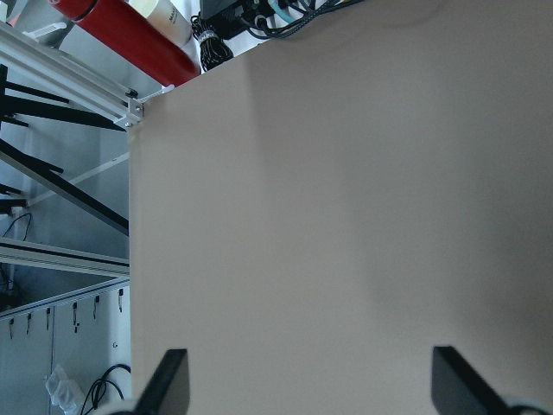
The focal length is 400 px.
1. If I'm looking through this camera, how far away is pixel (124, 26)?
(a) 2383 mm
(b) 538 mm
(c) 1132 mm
(b) 538 mm
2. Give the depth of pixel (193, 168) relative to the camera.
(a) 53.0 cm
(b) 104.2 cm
(a) 53.0 cm
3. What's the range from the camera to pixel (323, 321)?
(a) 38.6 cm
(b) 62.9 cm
(a) 38.6 cm
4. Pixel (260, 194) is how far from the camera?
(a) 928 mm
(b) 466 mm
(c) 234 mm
(b) 466 mm
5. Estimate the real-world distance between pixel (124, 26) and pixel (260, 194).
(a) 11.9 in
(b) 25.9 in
(a) 11.9 in
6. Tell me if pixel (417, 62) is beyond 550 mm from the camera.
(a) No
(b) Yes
(a) No
